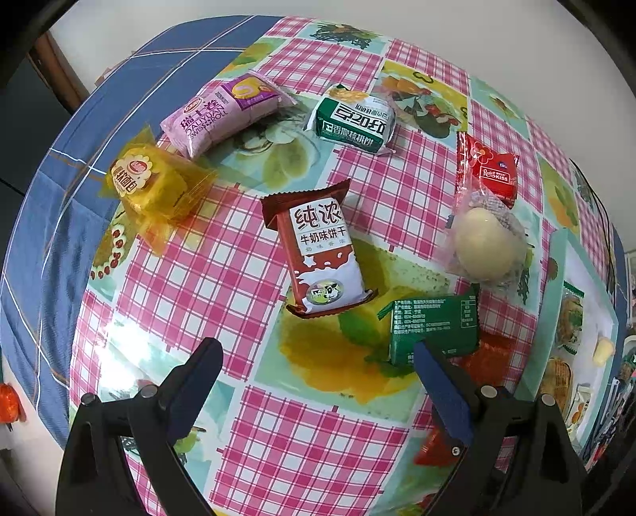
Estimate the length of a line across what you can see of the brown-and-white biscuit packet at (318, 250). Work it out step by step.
Actual size ≈ 7.6 cm
Edge pixels: (304, 191), (334, 314)
Apparent size = √((334 − 304)² + (314 − 191)²) = 127 px
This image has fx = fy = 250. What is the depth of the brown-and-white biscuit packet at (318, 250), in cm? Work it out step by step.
Distance = focal length × actual size ÷ apparent size = 250 × 7.6 ÷ 127 = 15.0 cm
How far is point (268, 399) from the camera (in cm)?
14.5
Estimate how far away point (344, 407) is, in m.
0.148
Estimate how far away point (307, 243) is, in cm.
14.0
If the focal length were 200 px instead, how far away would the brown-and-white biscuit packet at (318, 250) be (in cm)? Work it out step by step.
Distance = focal length × actual size ÷ apparent size = 200 × 7.6 ÷ 127 = 12.0 cm
